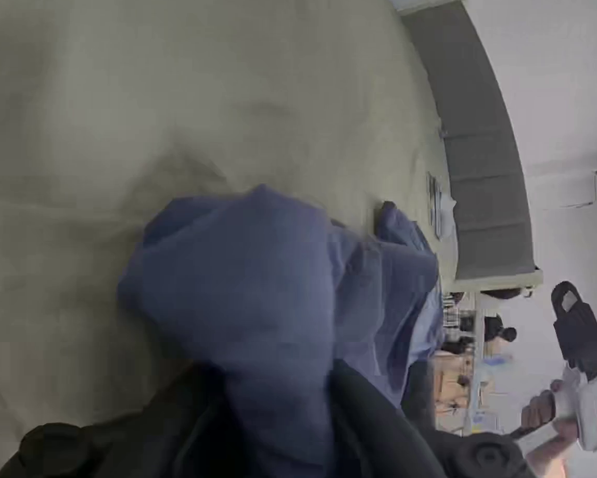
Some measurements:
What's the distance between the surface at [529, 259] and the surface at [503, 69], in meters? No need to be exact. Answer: 1.38 meters
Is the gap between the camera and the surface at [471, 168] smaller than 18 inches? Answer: No
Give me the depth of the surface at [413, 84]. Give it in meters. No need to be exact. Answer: 0.67 meters
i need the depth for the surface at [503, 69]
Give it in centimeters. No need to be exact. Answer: 137 centimeters
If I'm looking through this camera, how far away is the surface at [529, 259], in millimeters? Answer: 788 millimeters
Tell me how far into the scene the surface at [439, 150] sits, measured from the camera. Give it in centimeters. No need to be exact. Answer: 84 centimeters
